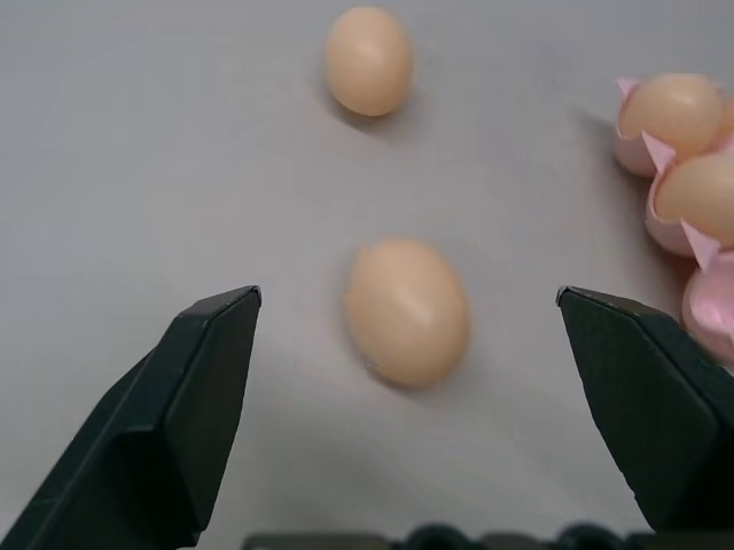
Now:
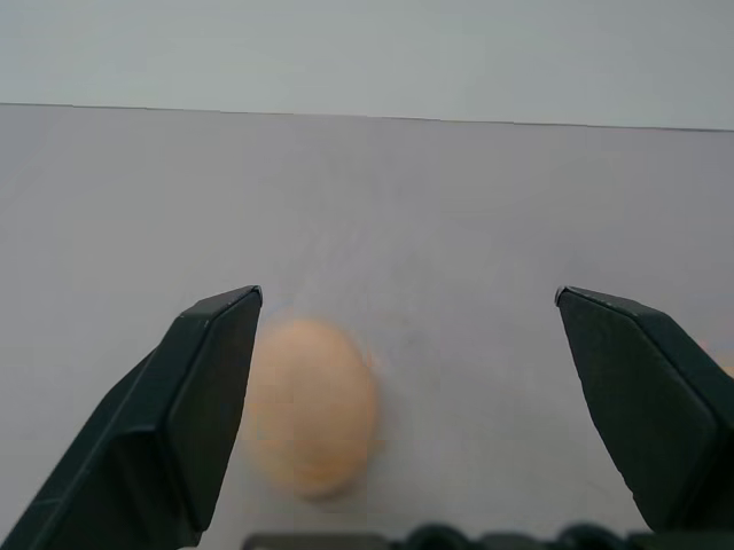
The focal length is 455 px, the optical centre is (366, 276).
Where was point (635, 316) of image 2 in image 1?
on the gripper
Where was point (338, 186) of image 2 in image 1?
out of view
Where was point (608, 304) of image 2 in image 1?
on the gripper
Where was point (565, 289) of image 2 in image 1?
on the gripper
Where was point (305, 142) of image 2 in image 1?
out of view
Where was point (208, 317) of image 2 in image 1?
on the gripper
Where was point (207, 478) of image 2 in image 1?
on the gripper
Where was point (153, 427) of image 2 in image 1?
on the gripper
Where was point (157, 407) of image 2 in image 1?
on the gripper
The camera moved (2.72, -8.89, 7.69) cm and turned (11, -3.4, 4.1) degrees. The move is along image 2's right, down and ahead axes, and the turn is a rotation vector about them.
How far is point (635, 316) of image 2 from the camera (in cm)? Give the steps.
Match in image 1: it moves with the camera, so can't triangulate
Depth by eye ≈ 7.6 cm
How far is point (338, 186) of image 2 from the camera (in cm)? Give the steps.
Match in image 1: out of view, so can't triangulate
Depth by eye ≈ 22.6 cm
